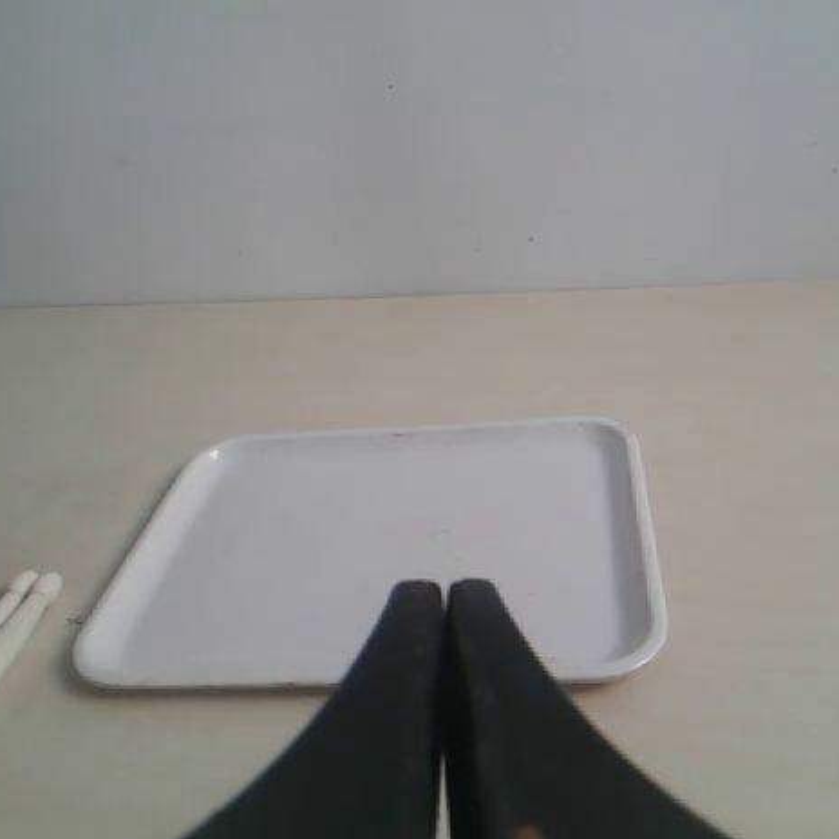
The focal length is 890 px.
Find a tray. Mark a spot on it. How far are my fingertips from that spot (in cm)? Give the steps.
Where the fingertips would meet: at (449, 648), depth ~ 12.0 cm
Tray: at (254, 583), depth ~ 43.7 cm
Ahead = object depth - fingertip depth = 43.7 - 12.0 = 31.7 cm
Right of the fingertips ~ -9.1 cm
Down from the fingertips ~ 5.7 cm
Total distance = sqrt(ahead**2 + right**2 + down**2) = sqrt(31.7**2 + (-9.1)**2 + 5.7**2) = 33.5 cm
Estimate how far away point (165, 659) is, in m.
0.401
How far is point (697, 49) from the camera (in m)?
0.590
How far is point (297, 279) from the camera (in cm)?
74.9
